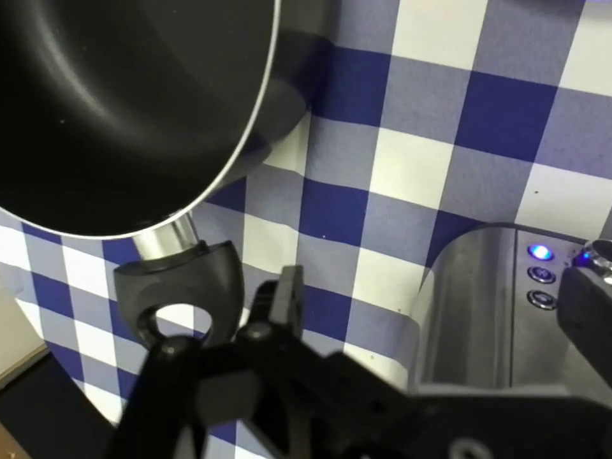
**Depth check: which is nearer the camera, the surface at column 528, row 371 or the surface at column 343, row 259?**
The surface at column 528, row 371

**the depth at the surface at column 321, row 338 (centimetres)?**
34.9 centimeters

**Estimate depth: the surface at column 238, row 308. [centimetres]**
23.2 centimeters

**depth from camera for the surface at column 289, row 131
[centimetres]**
24.0 centimeters

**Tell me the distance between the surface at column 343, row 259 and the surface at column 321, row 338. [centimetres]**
7.3 centimeters

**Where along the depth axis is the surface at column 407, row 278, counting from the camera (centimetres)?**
29.8 centimeters

